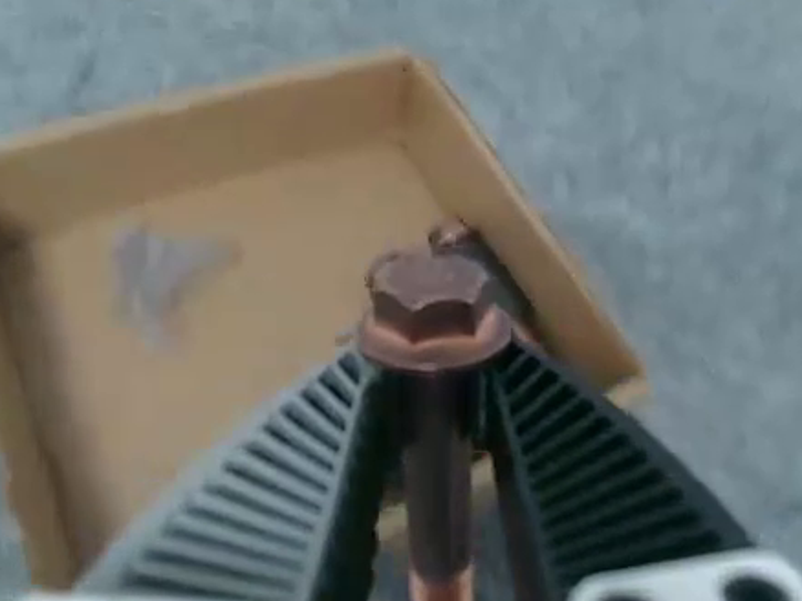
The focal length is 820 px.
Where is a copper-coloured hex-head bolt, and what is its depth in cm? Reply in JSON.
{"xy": [431, 319], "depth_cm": 11.2}
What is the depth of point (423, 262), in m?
0.12
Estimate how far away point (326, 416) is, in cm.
10.4
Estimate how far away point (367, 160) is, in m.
0.35
